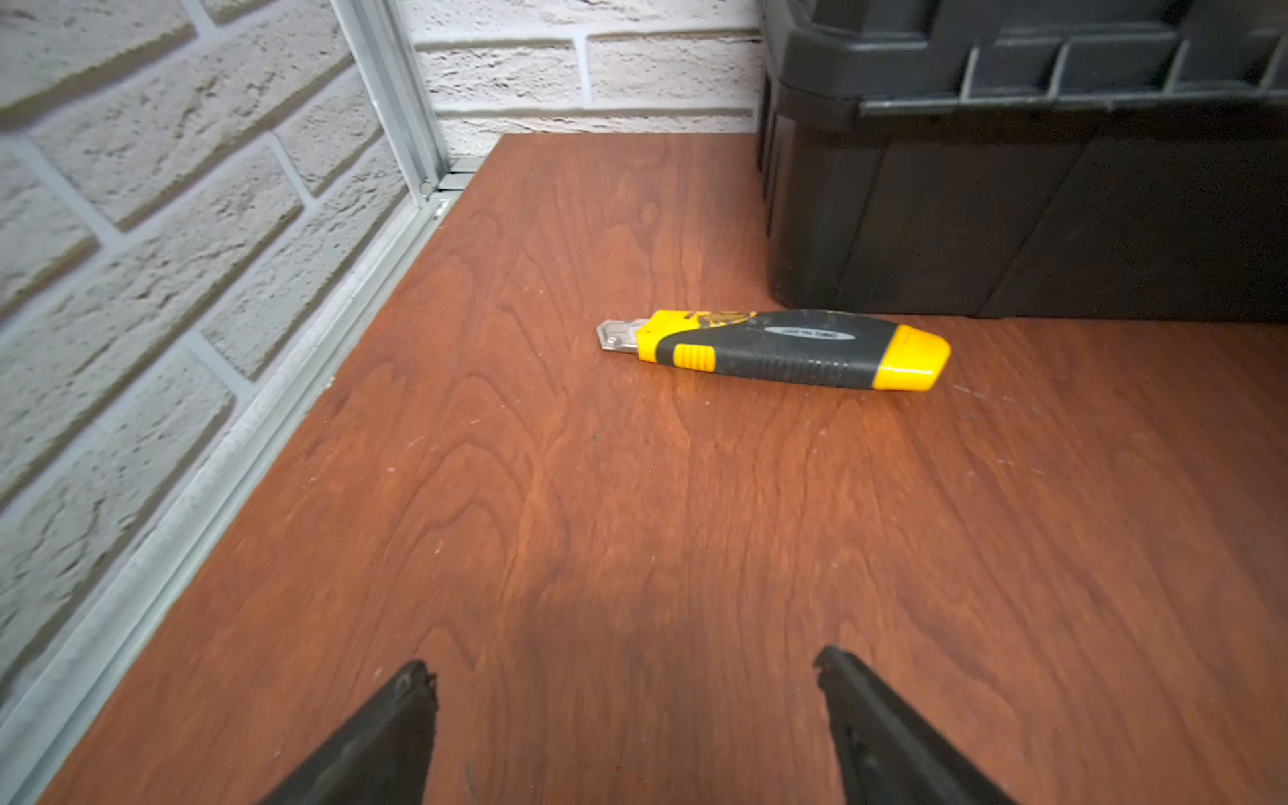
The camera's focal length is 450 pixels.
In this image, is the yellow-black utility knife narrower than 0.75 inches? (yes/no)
no
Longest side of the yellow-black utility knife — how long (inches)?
Taking its longest dimension, the yellow-black utility knife measures about 5.3 inches.
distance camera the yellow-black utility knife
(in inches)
Judging by eye, the yellow-black utility knife is 7.9 inches from the camera.
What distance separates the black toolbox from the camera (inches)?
The image puts the black toolbox at a depth of 6.7 inches.
